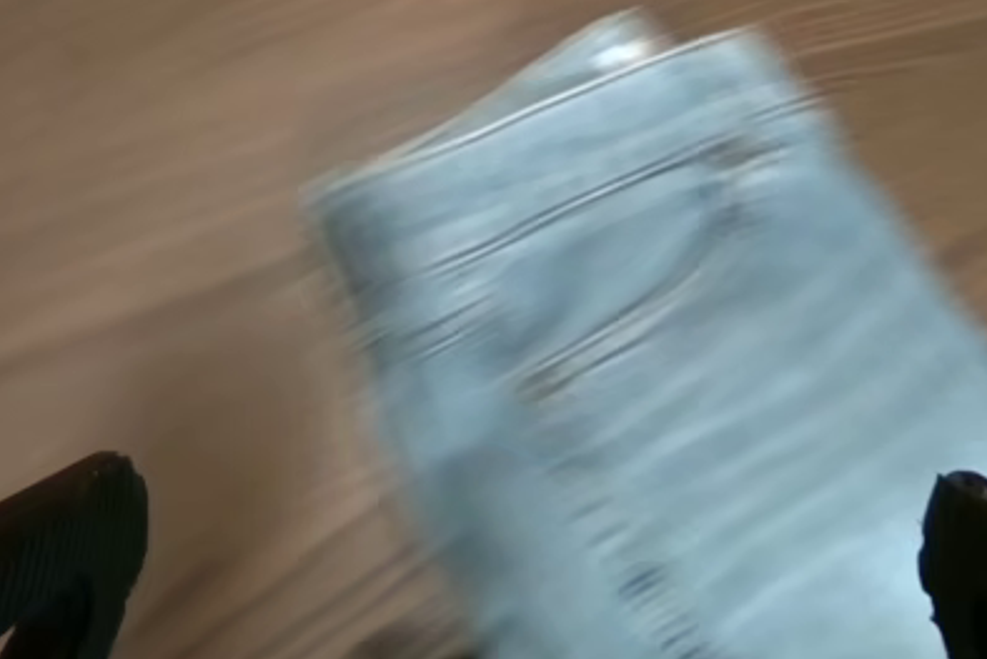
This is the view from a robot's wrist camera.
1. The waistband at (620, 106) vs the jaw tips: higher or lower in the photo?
higher
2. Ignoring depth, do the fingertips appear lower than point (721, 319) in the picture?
yes
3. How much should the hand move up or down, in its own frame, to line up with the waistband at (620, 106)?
down 2.3 centimeters
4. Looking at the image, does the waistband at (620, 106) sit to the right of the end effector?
yes
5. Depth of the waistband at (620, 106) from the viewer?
29.5 centimeters
